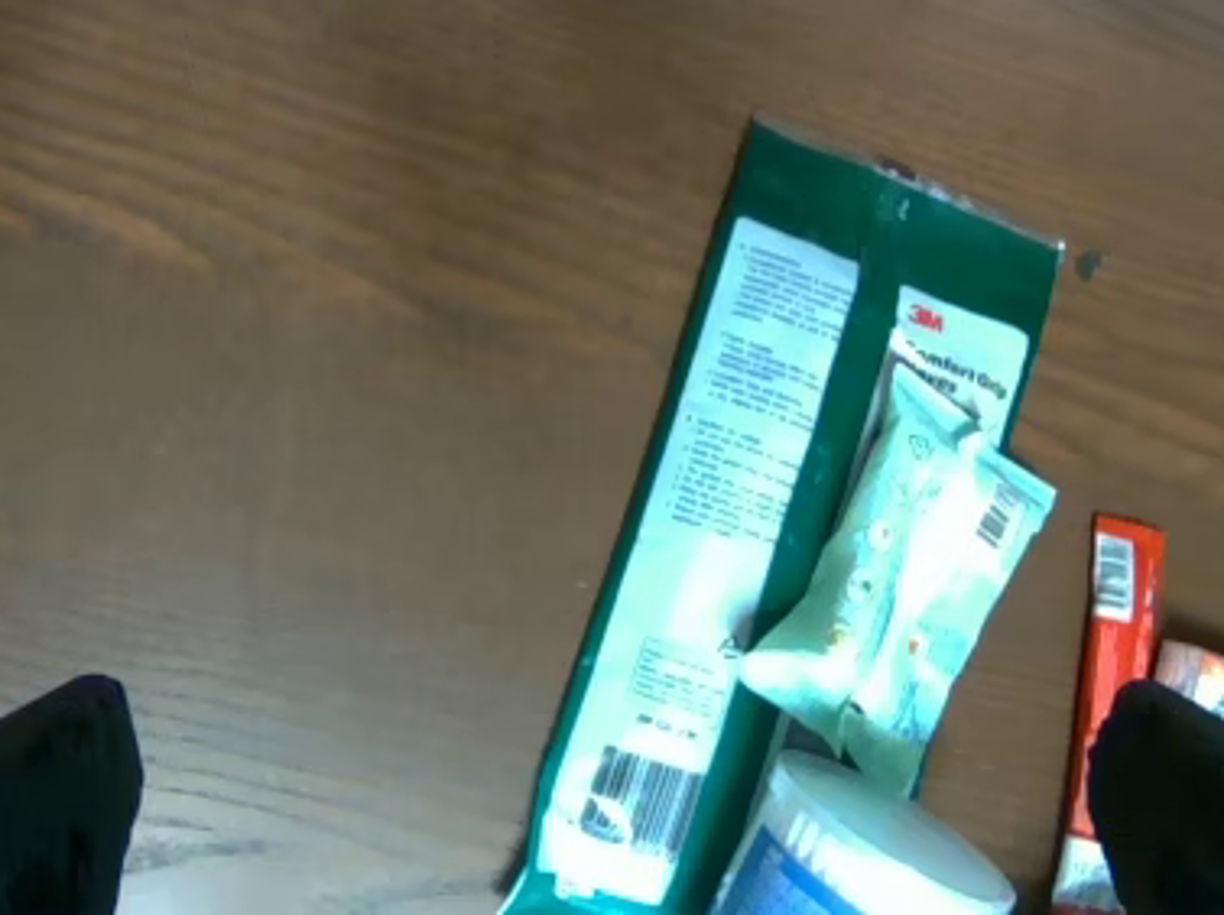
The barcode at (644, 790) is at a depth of 14 in.
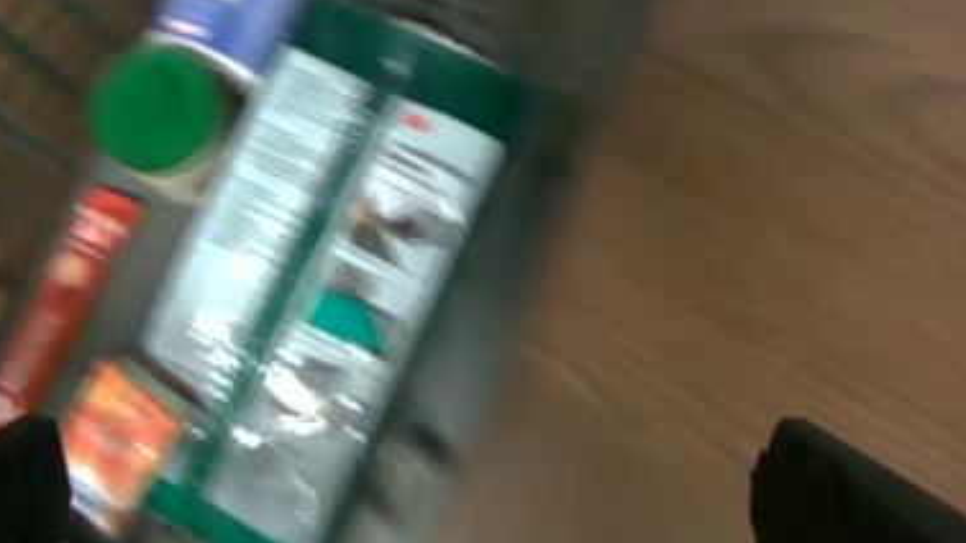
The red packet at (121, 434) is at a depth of 17 in.
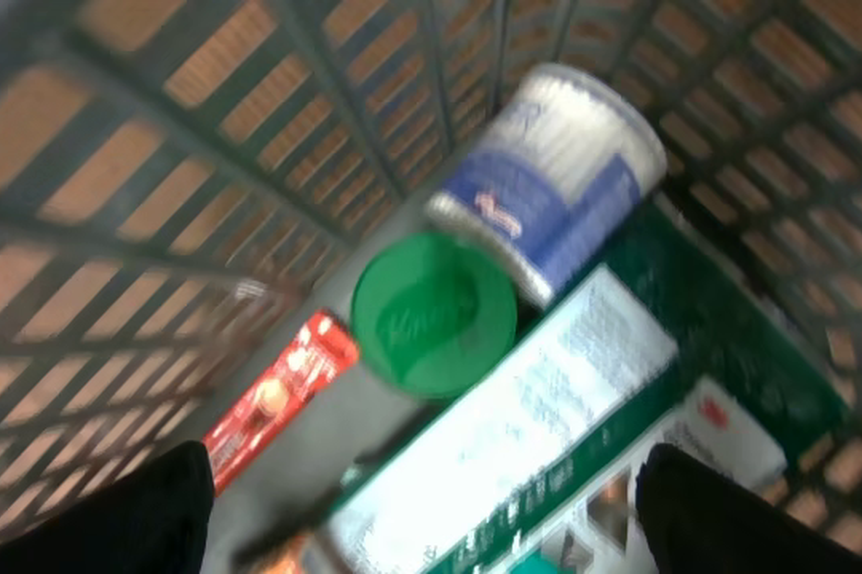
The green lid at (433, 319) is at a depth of 8 in.
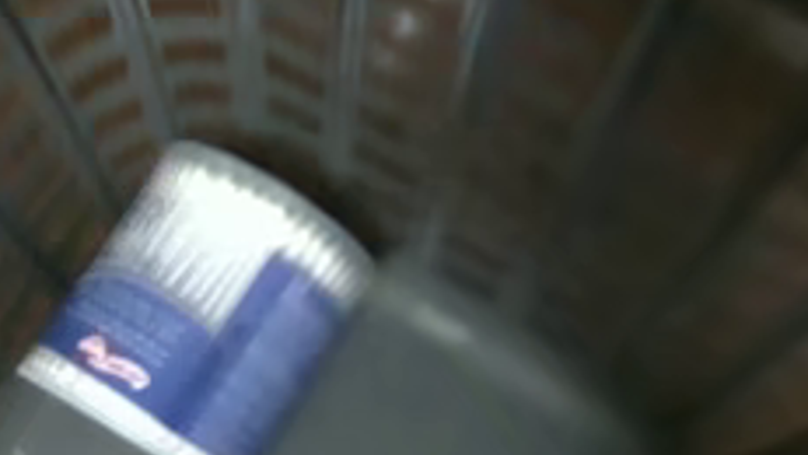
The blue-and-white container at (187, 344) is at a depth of 13 in.
